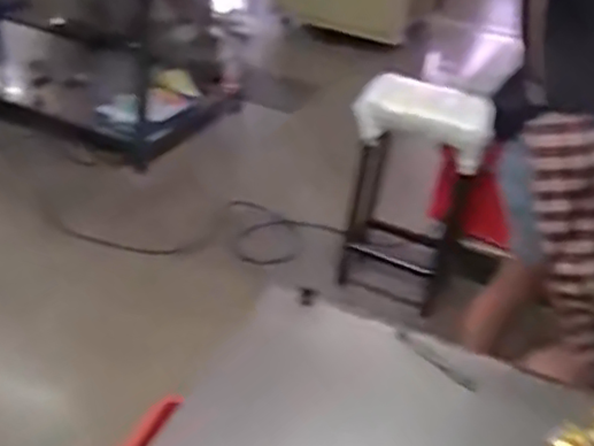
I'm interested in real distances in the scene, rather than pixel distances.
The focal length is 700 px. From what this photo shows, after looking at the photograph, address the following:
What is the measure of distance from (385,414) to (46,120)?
203.2 cm

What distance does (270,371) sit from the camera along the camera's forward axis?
1.06 m

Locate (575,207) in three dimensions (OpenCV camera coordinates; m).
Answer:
(0.484, -0.027, 1.213)

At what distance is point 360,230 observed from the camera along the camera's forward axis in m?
2.13

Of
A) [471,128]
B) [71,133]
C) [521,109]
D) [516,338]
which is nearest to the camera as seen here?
[521,109]

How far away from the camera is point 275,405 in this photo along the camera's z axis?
1.05 m

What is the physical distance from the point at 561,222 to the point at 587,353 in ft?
0.80

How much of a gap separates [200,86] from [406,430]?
6.506 feet

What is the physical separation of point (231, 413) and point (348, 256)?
1.13 metres

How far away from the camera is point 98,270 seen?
187.3cm

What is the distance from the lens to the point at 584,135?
1.17m

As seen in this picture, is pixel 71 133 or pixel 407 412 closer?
pixel 407 412

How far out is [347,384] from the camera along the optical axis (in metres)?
1.02

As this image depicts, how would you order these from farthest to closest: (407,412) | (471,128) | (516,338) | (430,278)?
(430,278)
(471,128)
(516,338)
(407,412)

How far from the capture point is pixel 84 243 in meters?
1.94

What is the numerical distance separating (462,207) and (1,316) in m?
1.26

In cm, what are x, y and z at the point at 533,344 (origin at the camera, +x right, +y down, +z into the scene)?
(47.1, 24.1, 138.7)

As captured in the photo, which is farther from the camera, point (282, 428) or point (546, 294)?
point (546, 294)

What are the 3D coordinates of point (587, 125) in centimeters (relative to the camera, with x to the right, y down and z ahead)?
(48.3, -16.1, 116.0)

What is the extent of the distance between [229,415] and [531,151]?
2.259 feet

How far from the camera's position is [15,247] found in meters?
1.90

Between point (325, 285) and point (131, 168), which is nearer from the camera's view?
point (325, 285)

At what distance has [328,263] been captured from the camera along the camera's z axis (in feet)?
7.02
